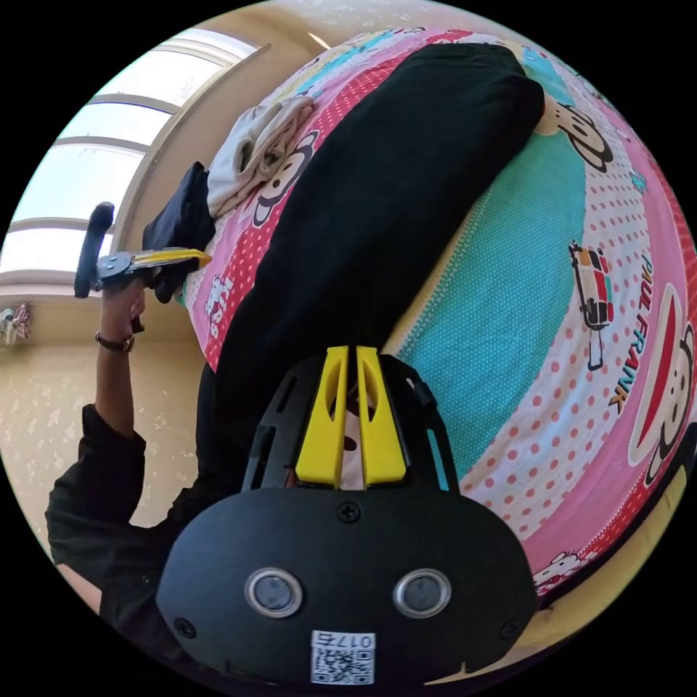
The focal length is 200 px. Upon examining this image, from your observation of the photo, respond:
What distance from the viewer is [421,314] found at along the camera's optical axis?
0.156 meters

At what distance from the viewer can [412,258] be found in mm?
143

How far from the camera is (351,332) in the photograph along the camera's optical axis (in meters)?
0.166

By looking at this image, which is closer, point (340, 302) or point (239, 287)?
point (340, 302)

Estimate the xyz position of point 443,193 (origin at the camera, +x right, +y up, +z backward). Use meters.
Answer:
(0.074, 0.127, -0.119)

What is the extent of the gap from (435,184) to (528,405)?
0.613 feet

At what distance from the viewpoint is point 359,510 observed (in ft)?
0.146

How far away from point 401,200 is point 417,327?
4.08 inches

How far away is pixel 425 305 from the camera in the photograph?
0.154 m

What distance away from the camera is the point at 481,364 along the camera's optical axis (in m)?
0.135

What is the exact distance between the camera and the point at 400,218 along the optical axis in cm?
13.2

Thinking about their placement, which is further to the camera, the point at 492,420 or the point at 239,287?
the point at 239,287

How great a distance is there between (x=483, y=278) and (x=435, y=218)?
60 millimetres

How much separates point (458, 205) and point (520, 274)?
0.245 ft

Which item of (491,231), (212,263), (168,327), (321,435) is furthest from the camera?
(168,327)

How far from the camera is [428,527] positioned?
39 mm

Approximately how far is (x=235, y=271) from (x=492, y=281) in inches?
13.49

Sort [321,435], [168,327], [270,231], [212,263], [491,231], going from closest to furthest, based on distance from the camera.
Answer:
1. [321,435]
2. [491,231]
3. [270,231]
4. [212,263]
5. [168,327]

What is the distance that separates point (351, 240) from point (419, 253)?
54 mm

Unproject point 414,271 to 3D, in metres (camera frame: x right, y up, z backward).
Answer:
(0.051, 0.067, -0.147)

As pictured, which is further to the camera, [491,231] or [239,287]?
[239,287]

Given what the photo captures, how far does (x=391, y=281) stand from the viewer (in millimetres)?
151

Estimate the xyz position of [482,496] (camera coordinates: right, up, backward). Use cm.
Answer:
(11.6, -12.3, -12.7)
